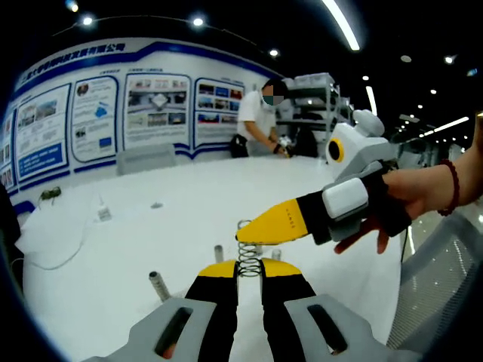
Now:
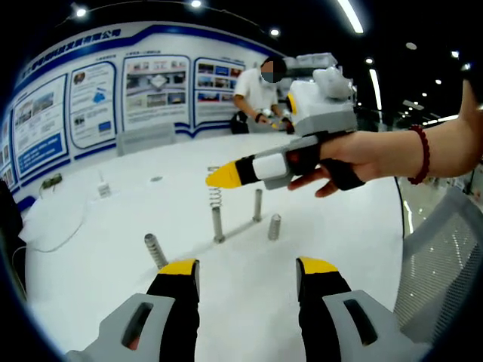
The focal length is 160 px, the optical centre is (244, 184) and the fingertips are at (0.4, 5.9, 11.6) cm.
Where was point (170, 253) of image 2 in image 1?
[172, 287]
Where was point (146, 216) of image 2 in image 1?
[147, 246]
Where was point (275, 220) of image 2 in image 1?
[276, 254]
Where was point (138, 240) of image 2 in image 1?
[140, 274]
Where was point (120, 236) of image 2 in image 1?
[121, 266]
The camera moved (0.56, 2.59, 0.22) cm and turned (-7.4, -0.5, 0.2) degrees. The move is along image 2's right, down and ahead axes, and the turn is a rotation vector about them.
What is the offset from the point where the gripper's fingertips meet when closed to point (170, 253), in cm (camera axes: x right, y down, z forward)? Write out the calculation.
In image 1: (172, 287)
Lens distortion: too large to triangulate
Depth by eye ≈ 19.8 cm
Right of the camera ≈ -10.7 cm
Down from the camera ≈ 9.9 cm
From the fingertips = (right, down, depth) - fingertips = (-10.7, 9.9, 19.8) - (0.4, 5.9, 11.6) = (-11.1, 4.0, 8.2) cm
If I closed now, would that point be between the fingertips? no
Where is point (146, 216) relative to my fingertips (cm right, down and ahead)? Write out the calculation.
In image 1: (147, 246)
Lens distortion: too large to triangulate
Depth by eye ≈ 27.3 cm
Right of the camera ≈ -19.6 cm
Down from the camera ≈ 6.3 cm
From the fingertips = (right, down, depth) - fingertips = (-19.6, 6.3, 27.3) - (0.4, 5.9, 11.6) = (-20.0, 0.4, 15.7) cm
If I closed now, would that point be between the fingertips? no
